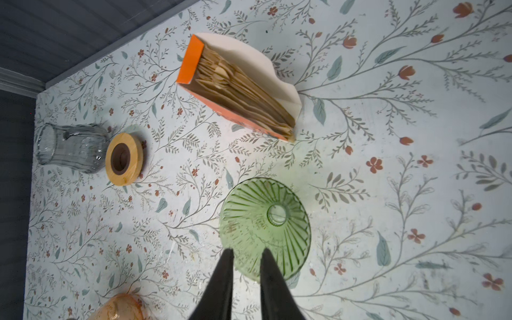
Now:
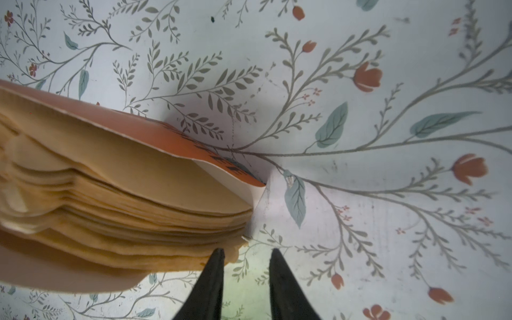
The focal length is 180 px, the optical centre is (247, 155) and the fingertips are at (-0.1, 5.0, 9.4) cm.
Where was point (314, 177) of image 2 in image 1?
[328, 96]
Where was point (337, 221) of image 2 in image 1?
[344, 116]
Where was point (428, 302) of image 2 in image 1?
[401, 146]
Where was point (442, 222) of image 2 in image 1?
[399, 101]
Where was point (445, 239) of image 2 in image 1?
[402, 110]
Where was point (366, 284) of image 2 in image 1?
[365, 147]
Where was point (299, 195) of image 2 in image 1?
[321, 107]
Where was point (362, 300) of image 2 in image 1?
[365, 157]
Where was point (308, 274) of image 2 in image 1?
[331, 151]
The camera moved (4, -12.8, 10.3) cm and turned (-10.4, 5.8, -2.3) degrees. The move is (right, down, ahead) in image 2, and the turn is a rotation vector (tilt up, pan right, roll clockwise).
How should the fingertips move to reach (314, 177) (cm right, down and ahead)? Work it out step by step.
Same point in image 1: (328, 96)
Lens distortion: small
With the camera's turn undone = (328, 96) rotated by (10.4, -5.8, 2.3) degrees = (315, 64)
Parallax in y = 64 - 177 = -113 px
Pixels from centre = 64 - 155 = -91 px
Depth = (focal length · move down - pixels from centre · move ahead) / parallax = (180 · (-12.8) - (-91) · 10.3) / (-113) = (-2304 - (-937.3)) / (-113) = -1366.7 / (-113) = 12.1 cm
Right of the camera = (x - centre x) · depth / focal length = (314 - 247) · 12.1 / 180 = 4.5 cm
Down from the camera = (y - centre y) · depth / focal length = (177 - 155) · 12.1 / 180 = 1.5 cm
From the fingertips = (right, down, depth) - fingertips = (4.5, 1.5, 12.1) - (-0.1, 5.0, 9.4) = (4.6, -3.5, 2.7) cm
Between the fingers? no
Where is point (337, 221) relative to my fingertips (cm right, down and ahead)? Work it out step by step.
Same point in image 1: (344, 116)
Lens distortion: small
With the camera's turn undone = (344, 116) rotated by (10.4, -5.8, 2.3) degrees = (328, 87)
Parallax in y = 87 - 221 = -134 px
Pixels from centre = 87 - 155 = -68 px
Depth = (focal length · move down - pixels from centre · move ahead) / parallax = (180 · (-12.8) - (-68) · 10.3) / (-134) = (-2304 - (-700.4)) / (-134) = -1603.6 / (-134) = 12.0 cm
Right of the camera ≈ 6.1 cm
Down from the camera ≈ 4.1 cm
From the fingertips = (right, down, depth) - fingertips = (6.1, 4.1, 12.0) - (-0.1, 5.0, 9.4) = (6.2, -0.9, 2.6) cm
Between the fingers? no
